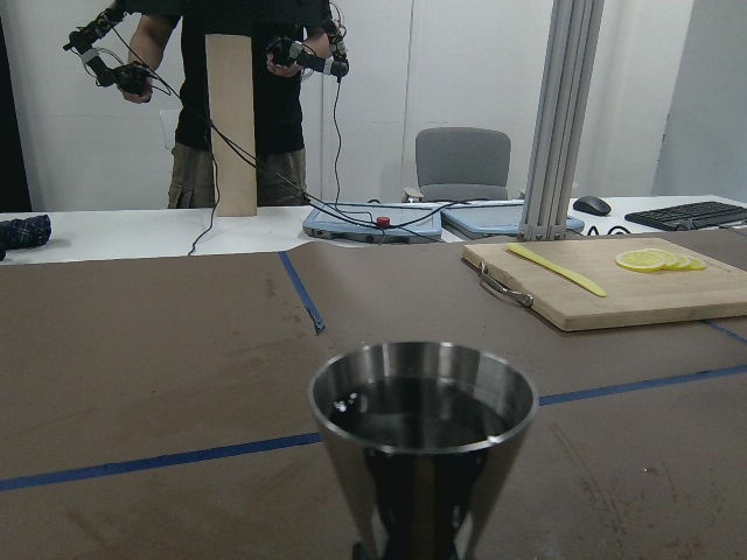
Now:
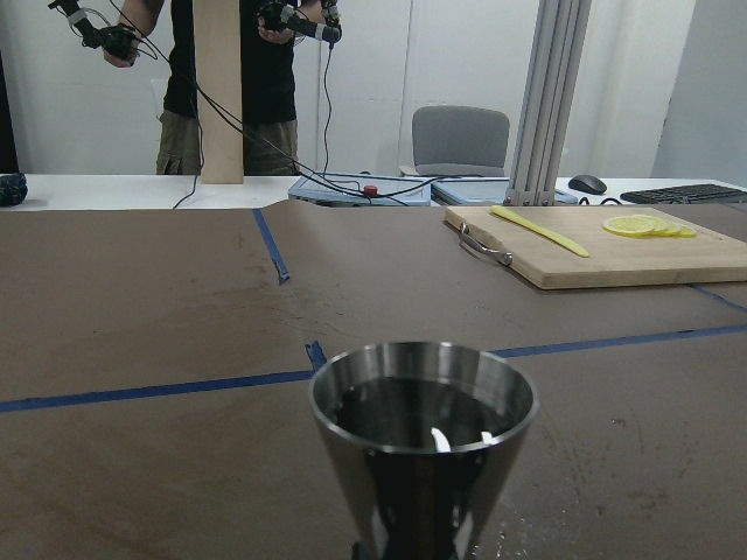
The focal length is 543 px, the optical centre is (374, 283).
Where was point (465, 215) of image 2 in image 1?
[483, 253]
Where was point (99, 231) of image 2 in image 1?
[138, 282]
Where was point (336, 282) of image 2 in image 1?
[369, 330]
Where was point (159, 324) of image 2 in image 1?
[211, 382]
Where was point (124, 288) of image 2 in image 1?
[172, 344]
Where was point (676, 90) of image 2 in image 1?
[673, 106]
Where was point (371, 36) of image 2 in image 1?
[373, 61]
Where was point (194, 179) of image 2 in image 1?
[210, 213]
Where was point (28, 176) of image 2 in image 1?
[50, 216]
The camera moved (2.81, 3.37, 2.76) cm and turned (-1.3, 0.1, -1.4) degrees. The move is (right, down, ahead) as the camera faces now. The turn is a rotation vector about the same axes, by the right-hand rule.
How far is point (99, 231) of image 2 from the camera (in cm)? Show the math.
Same point in image 1: (138, 282)
Lens distortion: small
With the camera's turn undone = (138, 282) rotated by (1.3, -0.1, 1.4) degrees = (137, 264)
Shift in x = 137 - 99 = 38 px
Pixels from centre = 137 - 374 = -237 px
Depth = (focal length * move right - pixels from centre * move ahead) / shift = (543 * 2.81 - (-237) * 2.76) / 38 = (1525.83 - (-654.12)) / 38 = 2179.95 / 38 = 57.4 cm
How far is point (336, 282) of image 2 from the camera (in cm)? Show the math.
Same point in image 1: (369, 330)
Lens distortion: small
With the camera's turn undone = (369, 330) rotated by (1.3, -0.1, 1.4) degrees = (367, 317)
Shift in y = 317 - 282 = 35 px
Pixels from centre = 317 - 283 = 34 px
Depth = (focal length * move down - pixels from centre * move ahead) / shift = (543 * 3.37 - 34 * 2.76) / 35 = (1829.91 - 93.84) / 35 = 1736.07 / 35 = 49.6 cm
